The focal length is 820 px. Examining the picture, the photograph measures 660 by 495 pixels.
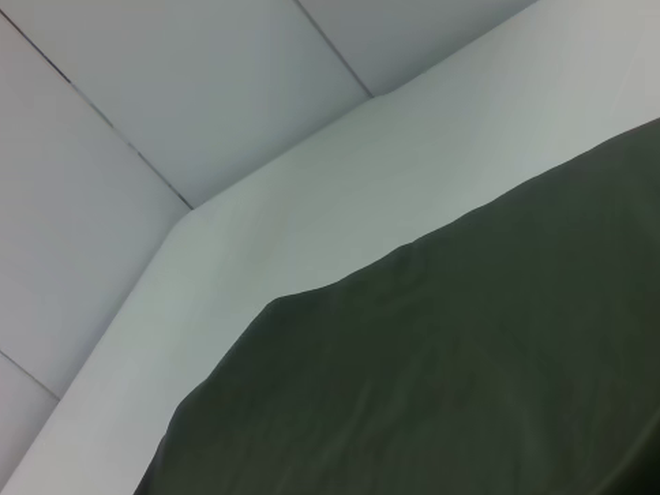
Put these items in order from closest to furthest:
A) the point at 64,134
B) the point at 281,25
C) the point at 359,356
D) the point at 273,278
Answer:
the point at 359,356 → the point at 273,278 → the point at 281,25 → the point at 64,134

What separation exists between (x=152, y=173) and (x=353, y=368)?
0.765m

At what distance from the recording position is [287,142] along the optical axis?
113.7cm

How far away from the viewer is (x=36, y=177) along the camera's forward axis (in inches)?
43.73

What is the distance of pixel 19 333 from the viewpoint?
102.5 cm

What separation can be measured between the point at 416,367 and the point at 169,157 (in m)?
0.787

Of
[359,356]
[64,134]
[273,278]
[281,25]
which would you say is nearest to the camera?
[359,356]

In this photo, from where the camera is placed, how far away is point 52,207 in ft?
3.663

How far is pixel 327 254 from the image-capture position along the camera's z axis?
2.538 ft

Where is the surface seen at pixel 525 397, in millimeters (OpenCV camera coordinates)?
(103, 79, 440)

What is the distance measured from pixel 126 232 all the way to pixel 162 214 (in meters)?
0.078

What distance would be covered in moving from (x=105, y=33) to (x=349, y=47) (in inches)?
13.56

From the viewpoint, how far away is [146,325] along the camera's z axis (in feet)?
3.260

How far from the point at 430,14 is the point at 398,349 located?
0.512 meters

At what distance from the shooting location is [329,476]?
0.506 m

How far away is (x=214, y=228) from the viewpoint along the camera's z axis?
1105mm

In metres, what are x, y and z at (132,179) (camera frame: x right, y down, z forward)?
(-0.296, -0.102, 1.236)

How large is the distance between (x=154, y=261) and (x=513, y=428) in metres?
0.848

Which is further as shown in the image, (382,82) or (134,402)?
(382,82)

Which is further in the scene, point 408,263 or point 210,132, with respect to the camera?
point 210,132

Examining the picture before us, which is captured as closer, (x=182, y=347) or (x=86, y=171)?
(x=182, y=347)

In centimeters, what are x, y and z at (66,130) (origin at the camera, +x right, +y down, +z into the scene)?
(-37.4, -16.6, 117.0)

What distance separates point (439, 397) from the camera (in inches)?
19.37
